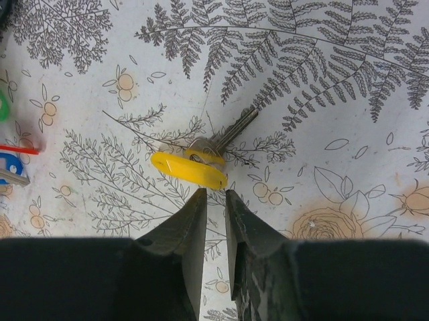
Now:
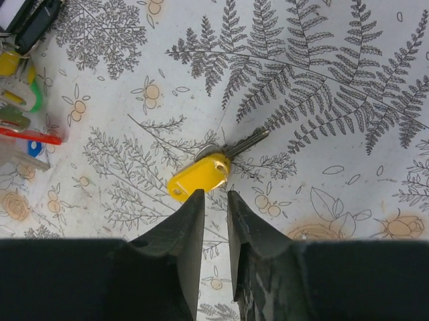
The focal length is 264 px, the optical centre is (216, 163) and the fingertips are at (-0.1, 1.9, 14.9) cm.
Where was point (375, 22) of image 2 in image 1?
out of view
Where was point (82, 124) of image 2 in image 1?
[54, 127]
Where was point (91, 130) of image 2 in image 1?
[65, 133]
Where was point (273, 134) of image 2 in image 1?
[264, 112]
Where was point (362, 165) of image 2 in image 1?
[368, 135]
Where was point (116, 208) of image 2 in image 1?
[104, 216]
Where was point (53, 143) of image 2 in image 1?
[27, 152]
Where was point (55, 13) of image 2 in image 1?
[7, 6]
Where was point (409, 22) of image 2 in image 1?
out of view
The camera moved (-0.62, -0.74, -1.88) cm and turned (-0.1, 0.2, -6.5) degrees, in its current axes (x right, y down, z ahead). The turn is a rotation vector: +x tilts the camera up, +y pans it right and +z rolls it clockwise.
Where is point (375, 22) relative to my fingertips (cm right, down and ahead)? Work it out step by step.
Match in image 1: out of view, so can't triangulate
Estimated depth ≈ 13.9 cm
Right of the camera ≈ 8.5 cm
Down from the camera ≈ -7.6 cm
From the fingertips = (right, down, depth) - fingertips = (8.5, -7.6, 13.9) - (-0.1, 1.9, 14.9) = (8.6, -9.5, -1.0) cm
Is that point where the fingertips would close? no
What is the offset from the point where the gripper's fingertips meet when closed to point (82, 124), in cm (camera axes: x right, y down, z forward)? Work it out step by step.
Match in image 1: (54, 127)
Lens distortion: small
Without the rotation = (54, 127) rotated by (0.1, -0.2, 6.5) degrees = (58, 108)
Shift in x = 58 - 82 = -24 px
Pixels from centre = 58 - 216 = -158 px
Depth = (focal length × move right - pixels from centre × move ahead) / shift = (264 × (-0.62) - (-158) × (-1.88)) / (-24) = (-163.68 - 297.04) / (-24) = -460.72 / (-24) = 19.2 cm
Right of the camera ≈ -9.9 cm
Down from the camera ≈ -2.9 cm
From the fingertips = (right, down, depth) - fingertips = (-9.9, -2.9, 19.2) - (-0.1, 1.9, 14.9) = (-9.8, -4.8, 4.3) cm
Is that point where the fingertips would close? no
